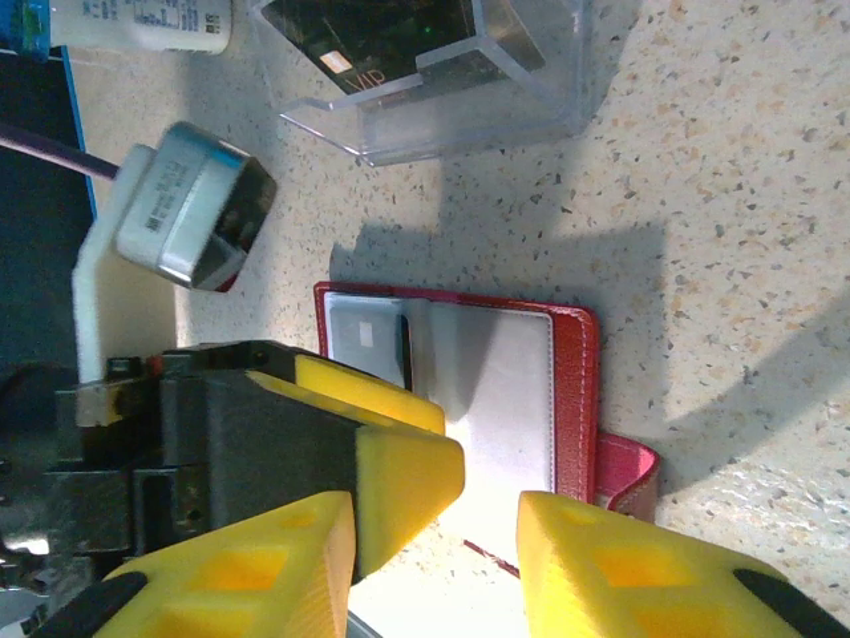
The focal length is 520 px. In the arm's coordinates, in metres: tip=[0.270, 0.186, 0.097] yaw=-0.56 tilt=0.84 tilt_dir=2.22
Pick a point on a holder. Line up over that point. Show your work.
Holder: at (574, 386)
Where the gripper would land: (652, 400)
Gap right in the image ≈ -0.022 m
Gap up in the image ≈ 0.001 m
Image right, in the arm's axes = (cos(yaw), sin(yaw)) = (cos(-0.56), sin(-0.56)) = (0.847, -0.531)
Image up, in the arm's axes = (-sin(yaw), cos(yaw)) = (0.531, 0.847)
Move = gap right * image right + gap up * image up = -0.022 * (0.847, -0.531) + 0.001 * (0.531, 0.847) = (-0.018, 0.013) m
Goal = tip + move = (0.270, 0.186) + (-0.018, 0.013) = (0.252, 0.199) m
Length of the move = sqrt((-0.018)^2 + 0.013^2) = 0.022 m
Lined up before moving (within 0.02 m)? 0.022 >= 0.02, so no
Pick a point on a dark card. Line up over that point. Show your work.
Dark card: at (379, 47)
Where the gripper would land: (652, 400)
Gap right in the image ≈ -0.085 m
Gap up in the image ≈ 0.109 m
Image right, in the arm's axes = (cos(yaw), sin(yaw)) = (cos(-0.56), sin(-0.56)) = (0.847, -0.531)
Image up, in the arm's axes = (-sin(yaw), cos(yaw)) = (0.531, 0.847)
Move = gap right * image right + gap up * image up = -0.085 * (0.847, -0.531) + 0.109 * (0.531, 0.847) = (-0.014, 0.137) m
Goal = tip + move = (0.270, 0.186) + (-0.014, 0.137) = (0.256, 0.323) m
Length of the move = sqrt((-0.014)^2 + 0.137^2) = 0.138 m
Lined up before moving (within 0.02 m)? 0.138 >= 0.02, so no
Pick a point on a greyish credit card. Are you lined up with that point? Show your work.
Greyish credit card: at (364, 340)
Where the gripper would land: (652, 400)
Gap right in the image ≈ -0.122 m
Gap up in the image ≈ 0.001 m
Image right, in the arm's axes = (cos(yaw), sin(yaw)) = (cos(-0.56), sin(-0.56)) = (0.847, -0.531)
Image up, in the arm's axes = (-sin(yaw), cos(yaw)) = (0.531, 0.847)
Move = gap right * image right + gap up * image up = -0.122 * (0.847, -0.531) + 0.001 * (0.531, 0.847) = (-0.103, 0.066) m
Goal = tip + move = (0.270, 0.186) + (-0.103, 0.066) = (0.167, 0.252) m
Length of the move = sqrt((-0.103)^2 + 0.066^2) = 0.122 m
Lined up (within 0.02 m)? 0.122 >= 0.02, so no
